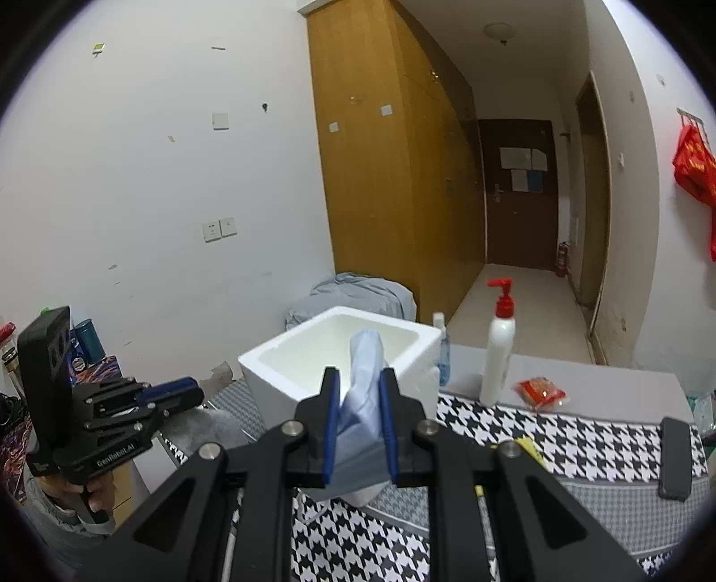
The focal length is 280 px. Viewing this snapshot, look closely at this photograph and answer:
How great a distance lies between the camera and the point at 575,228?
2304 millimetres

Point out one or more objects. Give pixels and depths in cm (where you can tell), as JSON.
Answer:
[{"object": "small spray bottle", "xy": [444, 354]}, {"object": "red packet", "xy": [539, 392], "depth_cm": 34.9}, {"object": "box", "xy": [340, 363]}, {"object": "light blue face mask", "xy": [365, 385], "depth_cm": 11.1}, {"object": "black phone", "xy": [676, 457]}]

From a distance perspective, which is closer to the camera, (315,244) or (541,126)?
(315,244)

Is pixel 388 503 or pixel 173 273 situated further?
pixel 173 273

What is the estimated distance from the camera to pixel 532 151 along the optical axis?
2602mm

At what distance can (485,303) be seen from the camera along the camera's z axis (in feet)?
8.070

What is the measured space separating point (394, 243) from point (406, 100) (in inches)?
32.91

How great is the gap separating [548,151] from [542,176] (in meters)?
0.359

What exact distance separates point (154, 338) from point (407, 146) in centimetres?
148.5

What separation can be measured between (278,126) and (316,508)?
1.595m

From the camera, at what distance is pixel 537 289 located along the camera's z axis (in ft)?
8.432

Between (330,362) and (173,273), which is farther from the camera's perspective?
(173,273)

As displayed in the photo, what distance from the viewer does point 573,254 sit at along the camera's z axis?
8.098 ft

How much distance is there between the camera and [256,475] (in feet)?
0.187

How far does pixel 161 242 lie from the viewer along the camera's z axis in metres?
0.873

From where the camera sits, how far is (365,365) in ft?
0.398

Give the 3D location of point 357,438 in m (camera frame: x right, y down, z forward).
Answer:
(0.000, 0.052, 0.098)

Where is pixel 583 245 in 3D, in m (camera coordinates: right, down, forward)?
(2.188, -0.574, 1.953)
